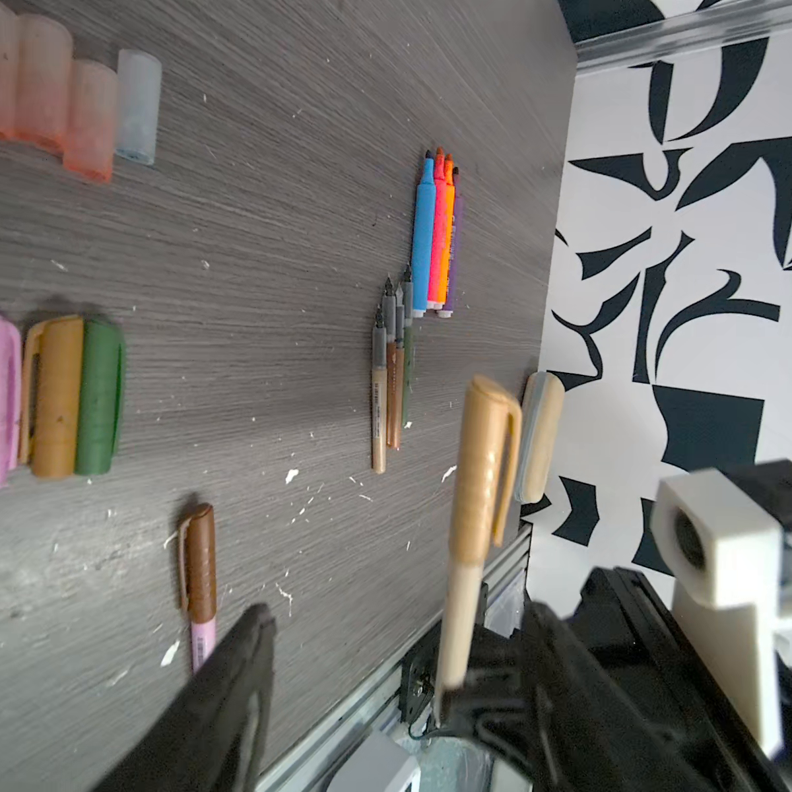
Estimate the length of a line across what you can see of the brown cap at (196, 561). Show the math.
True size ~ 5.9 cm
Opposite edges: (195, 509), (198, 623)
Size in pixels = sqrt((198 - 195)**2 + (623 - 509)**2) = 114 px
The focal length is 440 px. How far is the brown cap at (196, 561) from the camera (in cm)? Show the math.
Depth = focal length * true size / size in pixels = 440 * 5.9 / 114 = 22.8 cm
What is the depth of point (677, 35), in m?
0.633
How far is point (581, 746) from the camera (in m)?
0.066
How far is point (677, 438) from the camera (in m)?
0.658
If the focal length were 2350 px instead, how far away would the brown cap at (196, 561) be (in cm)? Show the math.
Depth = focal length * true size / size in pixels = 2350 * 5.9 / 114 = 121.6 cm
